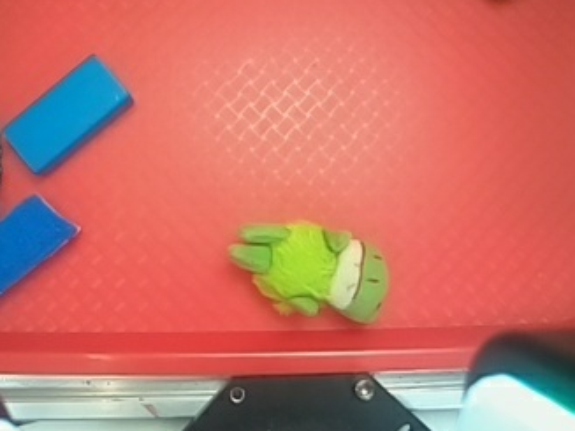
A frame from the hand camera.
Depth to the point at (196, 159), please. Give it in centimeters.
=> About 31.5 cm
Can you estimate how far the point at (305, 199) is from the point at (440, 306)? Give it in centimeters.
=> About 9.3 cm
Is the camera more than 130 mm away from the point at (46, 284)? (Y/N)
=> Y
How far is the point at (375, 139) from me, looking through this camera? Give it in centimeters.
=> About 32.3 cm
